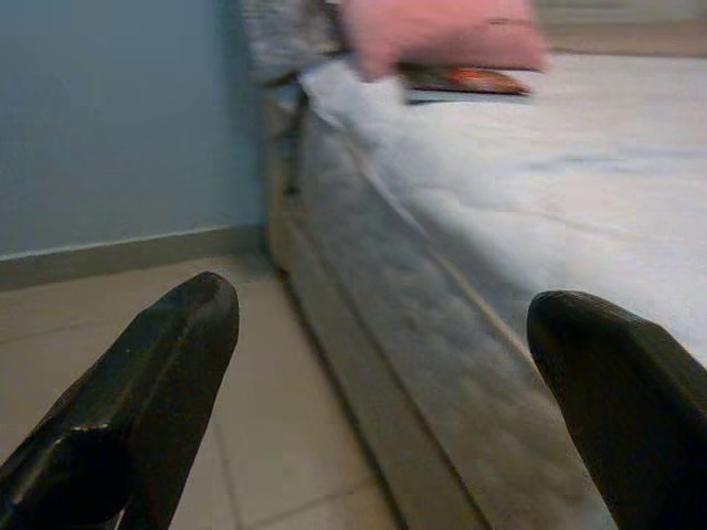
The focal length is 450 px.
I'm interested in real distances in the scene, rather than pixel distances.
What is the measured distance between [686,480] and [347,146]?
69.7 cm

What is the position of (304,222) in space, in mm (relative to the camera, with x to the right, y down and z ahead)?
(-110, -85, 965)

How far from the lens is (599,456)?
79 mm

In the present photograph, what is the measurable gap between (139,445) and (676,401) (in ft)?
0.24

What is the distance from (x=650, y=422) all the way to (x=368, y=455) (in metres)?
0.86

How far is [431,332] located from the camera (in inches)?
20.23

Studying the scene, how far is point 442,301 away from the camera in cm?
49.1

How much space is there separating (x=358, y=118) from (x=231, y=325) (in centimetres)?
65.9

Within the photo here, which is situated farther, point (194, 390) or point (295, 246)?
point (295, 246)

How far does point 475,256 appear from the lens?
0.44m

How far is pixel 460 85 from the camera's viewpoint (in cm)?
72.2

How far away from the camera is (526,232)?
1.402ft

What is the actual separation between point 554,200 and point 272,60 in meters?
0.60

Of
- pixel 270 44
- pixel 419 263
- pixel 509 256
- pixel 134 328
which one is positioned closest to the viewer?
pixel 134 328

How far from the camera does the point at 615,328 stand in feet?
0.25

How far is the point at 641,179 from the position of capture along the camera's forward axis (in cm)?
50.4

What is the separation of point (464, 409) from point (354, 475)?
17.28 inches

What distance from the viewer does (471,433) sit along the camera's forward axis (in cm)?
46.5

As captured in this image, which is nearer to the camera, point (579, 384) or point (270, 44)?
point (579, 384)

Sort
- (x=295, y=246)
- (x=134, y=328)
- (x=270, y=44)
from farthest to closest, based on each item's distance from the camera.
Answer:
(x=295, y=246), (x=270, y=44), (x=134, y=328)

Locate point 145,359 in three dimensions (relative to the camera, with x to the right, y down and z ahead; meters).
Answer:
(-0.031, 0.014, 0.065)

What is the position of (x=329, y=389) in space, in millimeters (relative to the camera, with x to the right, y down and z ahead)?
(-54, 269, 946)

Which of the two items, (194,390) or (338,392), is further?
(338,392)
